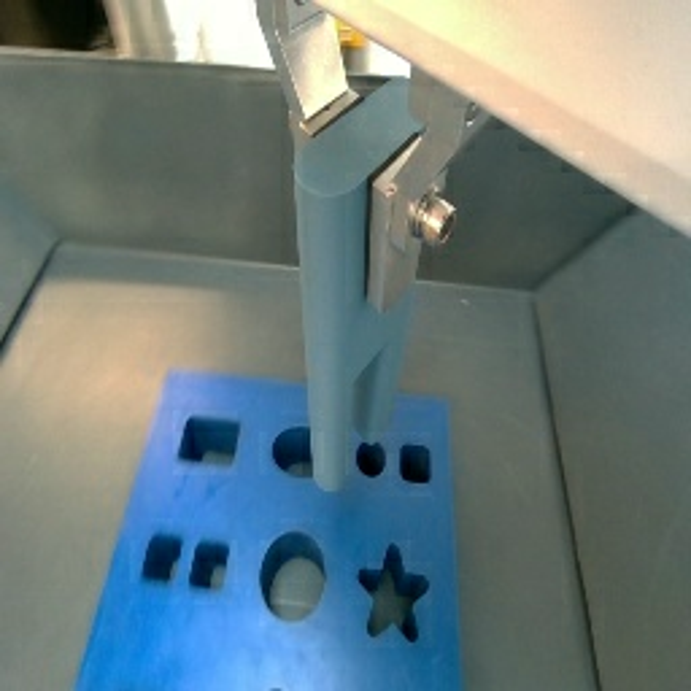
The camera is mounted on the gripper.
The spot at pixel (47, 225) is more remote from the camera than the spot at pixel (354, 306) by 33 cm.
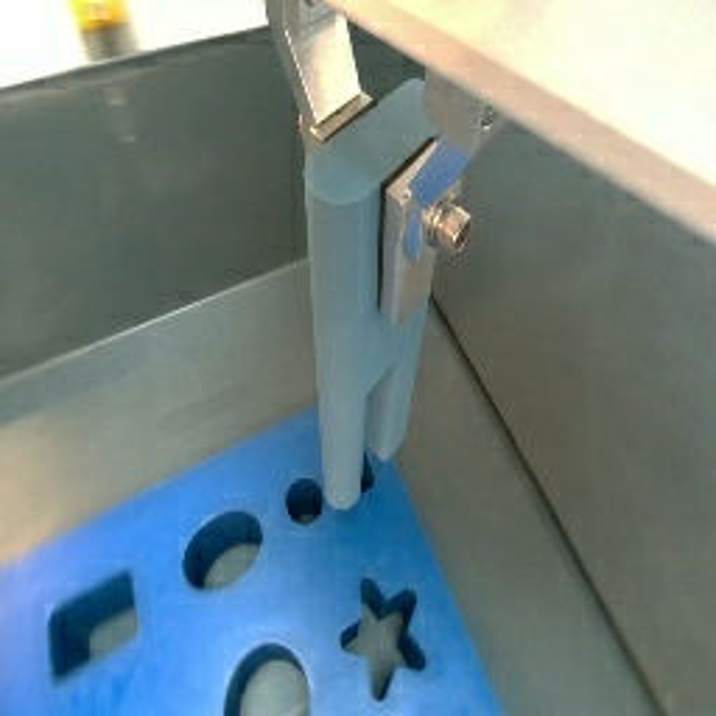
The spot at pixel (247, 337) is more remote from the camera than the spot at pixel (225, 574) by 9 cm.
